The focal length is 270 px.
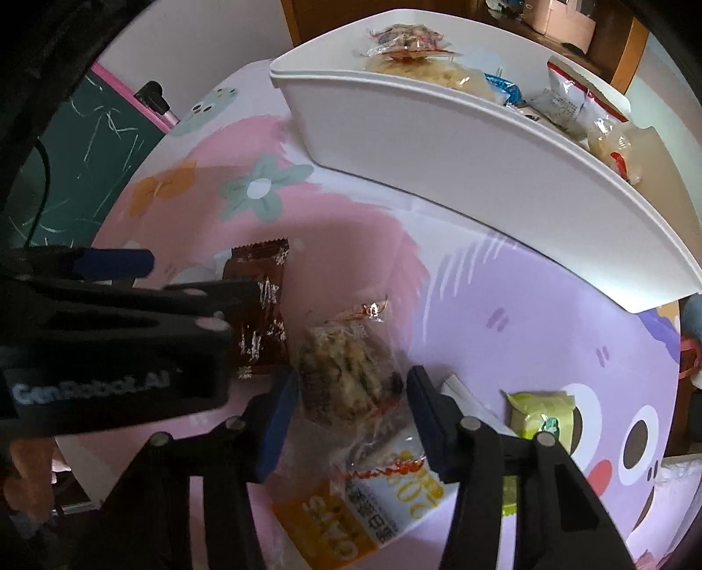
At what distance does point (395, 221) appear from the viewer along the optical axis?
164 mm

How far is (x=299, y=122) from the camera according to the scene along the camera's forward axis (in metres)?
0.144

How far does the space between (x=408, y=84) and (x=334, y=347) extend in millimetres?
121

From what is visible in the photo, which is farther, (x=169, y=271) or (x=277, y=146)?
(x=277, y=146)

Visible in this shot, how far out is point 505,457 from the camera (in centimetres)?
6.3

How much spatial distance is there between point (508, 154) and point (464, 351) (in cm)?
10.4

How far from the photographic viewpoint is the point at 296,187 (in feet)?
0.595

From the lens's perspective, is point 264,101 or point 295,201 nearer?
point 295,201

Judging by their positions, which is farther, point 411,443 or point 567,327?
point 567,327

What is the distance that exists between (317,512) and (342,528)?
0.049ft

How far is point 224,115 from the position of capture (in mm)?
237

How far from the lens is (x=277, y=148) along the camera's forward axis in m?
0.200

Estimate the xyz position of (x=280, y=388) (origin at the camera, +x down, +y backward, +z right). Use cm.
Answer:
(3.4, -9.9, -2.8)

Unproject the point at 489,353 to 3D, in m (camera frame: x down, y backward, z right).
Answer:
(0.028, -0.133, 0.076)

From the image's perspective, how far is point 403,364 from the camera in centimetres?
13.7

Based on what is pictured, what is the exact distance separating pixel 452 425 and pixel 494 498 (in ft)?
0.109

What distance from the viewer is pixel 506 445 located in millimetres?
67

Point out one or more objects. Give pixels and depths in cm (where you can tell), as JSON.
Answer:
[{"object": "orange-and-white packet", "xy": [351, 513], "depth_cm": 9.8}, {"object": "brown packet", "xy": [263, 307]}, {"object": "clear-wrapped oat snack", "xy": [345, 373]}, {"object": "green packet", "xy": [539, 415], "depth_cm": 10.3}]
